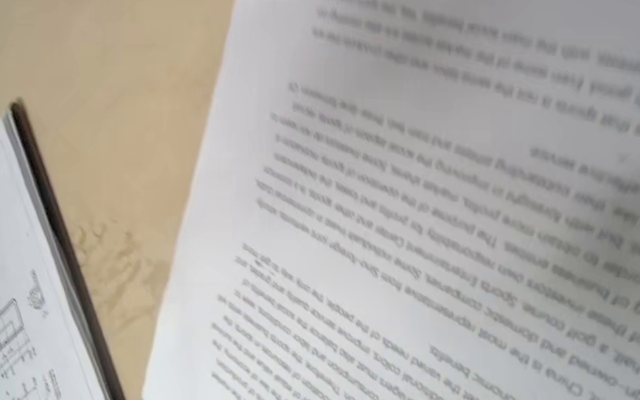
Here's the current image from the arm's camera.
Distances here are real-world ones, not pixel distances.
**Question:** Compute the norm of the vector from pixel (x=460, y=364) to pixel (x=117, y=399).
**Answer:** about 19.0 cm

**Question:** Based on this photo, what's the distance between pixel (x=133, y=101) and pixel (x=466, y=121)?
**Answer:** about 16.1 cm

**Question:** How far is pixel (x=117, y=207) from me, looking through this camera?
**Answer:** about 23.3 cm

**Question:** How far away from the viewer does pixel (x=133, y=101) sit?
**Answer:** about 22.2 cm

**Question:** Let me know the depth of pixel (x=466, y=121).
**Answer:** about 14.0 cm

**Question:** Tell me how far into the scene pixel (x=544, y=40) sits, measured from the camera.
**Answer:** about 12.9 cm

**Question:** is pixel (x=241, y=355) nearer to camera compared to pixel (x=460, y=364)
Reply YES or NO.
**Answer:** NO

**Question:** what is distance of pixel (x=117, y=399) to the camera
**Answer:** about 24.1 cm

